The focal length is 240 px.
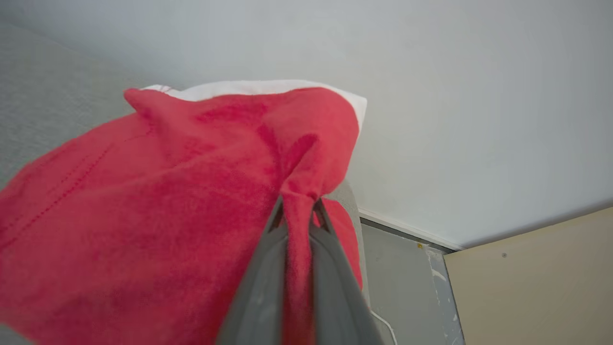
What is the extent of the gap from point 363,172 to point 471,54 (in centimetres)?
28.7

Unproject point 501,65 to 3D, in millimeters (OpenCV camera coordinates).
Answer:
(291, -187, 336)

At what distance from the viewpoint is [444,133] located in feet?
1.452

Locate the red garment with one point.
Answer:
[144,205]

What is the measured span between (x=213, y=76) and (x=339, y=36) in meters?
0.206

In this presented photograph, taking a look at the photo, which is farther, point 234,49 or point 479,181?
point 479,181

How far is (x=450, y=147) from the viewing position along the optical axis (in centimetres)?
46.9

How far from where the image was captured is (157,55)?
0.347 meters

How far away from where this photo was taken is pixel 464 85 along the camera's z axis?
36.5cm

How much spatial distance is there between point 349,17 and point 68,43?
0.420 metres

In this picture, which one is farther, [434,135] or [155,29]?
[434,135]

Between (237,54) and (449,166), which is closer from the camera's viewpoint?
(237,54)

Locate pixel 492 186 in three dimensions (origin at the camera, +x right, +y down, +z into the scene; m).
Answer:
(0.453, -0.009, 0.557)

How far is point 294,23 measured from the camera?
0.309 metres

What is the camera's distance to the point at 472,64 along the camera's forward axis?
338 mm

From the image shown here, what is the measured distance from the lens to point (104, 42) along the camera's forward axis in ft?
1.087

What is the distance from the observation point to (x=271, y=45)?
1.091 feet

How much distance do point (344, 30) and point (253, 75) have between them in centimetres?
15.2
